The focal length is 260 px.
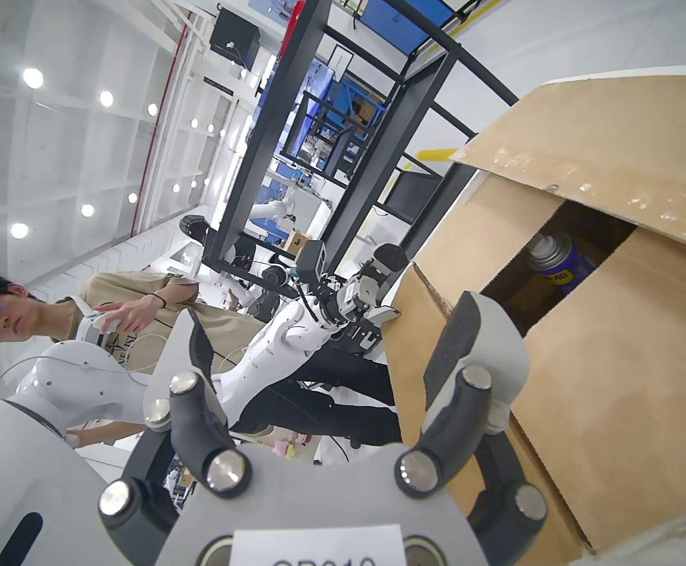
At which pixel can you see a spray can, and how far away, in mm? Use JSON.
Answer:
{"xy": [558, 256], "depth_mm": 236}

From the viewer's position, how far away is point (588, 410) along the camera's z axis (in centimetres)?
13.1

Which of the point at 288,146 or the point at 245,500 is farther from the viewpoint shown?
the point at 288,146

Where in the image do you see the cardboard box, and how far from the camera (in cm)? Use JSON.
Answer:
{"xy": [589, 349], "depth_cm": 14.2}

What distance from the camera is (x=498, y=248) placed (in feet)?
0.78

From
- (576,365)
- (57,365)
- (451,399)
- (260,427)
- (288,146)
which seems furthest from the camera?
(288,146)

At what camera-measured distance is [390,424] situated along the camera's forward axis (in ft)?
2.91

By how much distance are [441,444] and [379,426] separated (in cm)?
92.8

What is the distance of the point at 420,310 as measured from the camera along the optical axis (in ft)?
0.99

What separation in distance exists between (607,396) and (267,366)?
50.6 centimetres

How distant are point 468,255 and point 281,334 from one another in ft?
1.17

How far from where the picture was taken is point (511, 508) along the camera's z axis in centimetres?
6.1

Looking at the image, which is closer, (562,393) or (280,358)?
(562,393)

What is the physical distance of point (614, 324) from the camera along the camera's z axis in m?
0.14

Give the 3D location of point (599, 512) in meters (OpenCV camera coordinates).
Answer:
(0.125, 0.109, 0.107)

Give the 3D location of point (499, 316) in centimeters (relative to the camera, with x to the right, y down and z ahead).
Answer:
(5.5, 1.2, 8.6)

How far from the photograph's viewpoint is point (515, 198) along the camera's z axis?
0.24 metres

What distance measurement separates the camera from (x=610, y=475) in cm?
11.1

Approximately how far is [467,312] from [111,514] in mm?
113
